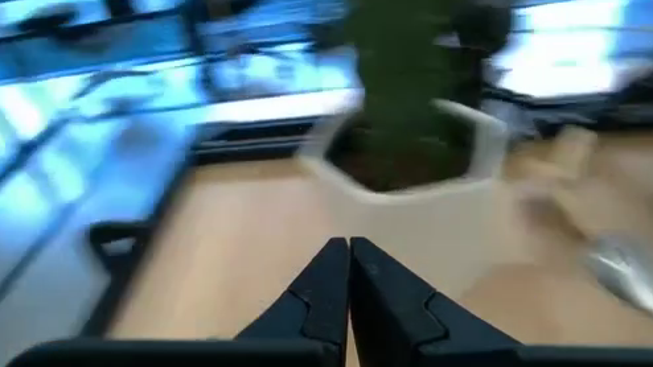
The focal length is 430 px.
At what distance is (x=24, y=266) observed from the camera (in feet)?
5.800

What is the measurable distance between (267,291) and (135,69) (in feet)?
10.926

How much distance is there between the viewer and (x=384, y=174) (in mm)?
308

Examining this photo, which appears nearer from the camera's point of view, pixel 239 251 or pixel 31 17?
pixel 239 251

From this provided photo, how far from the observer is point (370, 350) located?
81mm

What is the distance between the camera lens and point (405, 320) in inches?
2.57

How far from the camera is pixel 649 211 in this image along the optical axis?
1.345 ft

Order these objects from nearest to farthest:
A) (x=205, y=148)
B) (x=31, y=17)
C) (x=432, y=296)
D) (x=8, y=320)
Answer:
(x=432, y=296) < (x=205, y=148) < (x=8, y=320) < (x=31, y=17)

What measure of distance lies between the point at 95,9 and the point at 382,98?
193.7 centimetres

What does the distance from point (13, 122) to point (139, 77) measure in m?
0.938

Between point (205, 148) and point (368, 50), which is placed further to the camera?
point (205, 148)

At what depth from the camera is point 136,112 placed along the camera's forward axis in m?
2.821

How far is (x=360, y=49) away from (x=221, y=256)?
0.907 feet

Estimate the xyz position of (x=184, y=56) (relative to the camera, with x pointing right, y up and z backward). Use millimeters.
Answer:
(-1139, 1020, -3356)

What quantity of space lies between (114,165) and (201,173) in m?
2.039

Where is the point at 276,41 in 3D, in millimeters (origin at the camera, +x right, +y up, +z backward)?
(-375, 1062, -3177)

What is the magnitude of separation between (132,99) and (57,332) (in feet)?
6.431

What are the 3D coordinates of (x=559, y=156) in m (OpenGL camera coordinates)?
(0.260, 0.030, -0.489)

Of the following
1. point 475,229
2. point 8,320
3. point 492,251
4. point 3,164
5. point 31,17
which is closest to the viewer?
point 475,229

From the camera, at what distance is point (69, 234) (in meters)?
1.901

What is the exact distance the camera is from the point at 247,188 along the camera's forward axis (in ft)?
1.735

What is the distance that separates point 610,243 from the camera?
1.228 feet

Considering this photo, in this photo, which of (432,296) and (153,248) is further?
(153,248)
